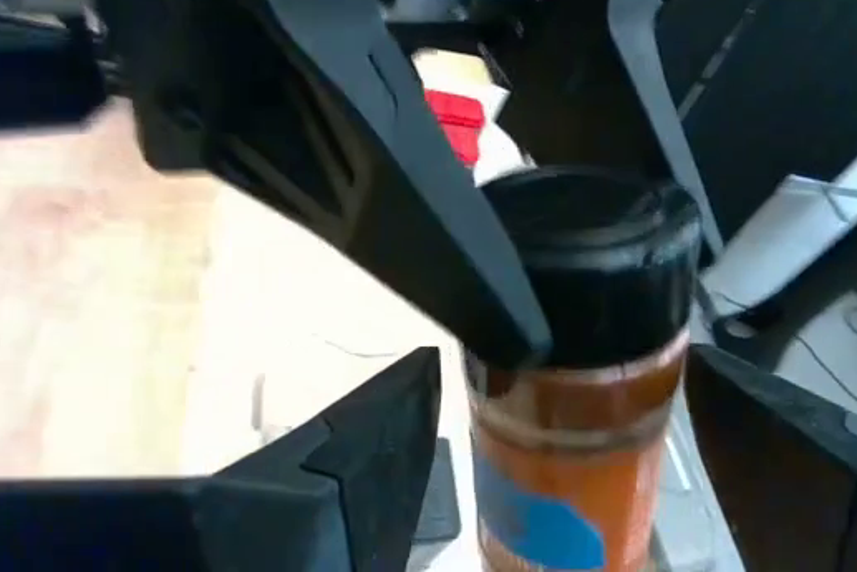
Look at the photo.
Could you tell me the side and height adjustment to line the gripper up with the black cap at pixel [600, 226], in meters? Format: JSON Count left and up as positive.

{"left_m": 0.00, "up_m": 0.03}

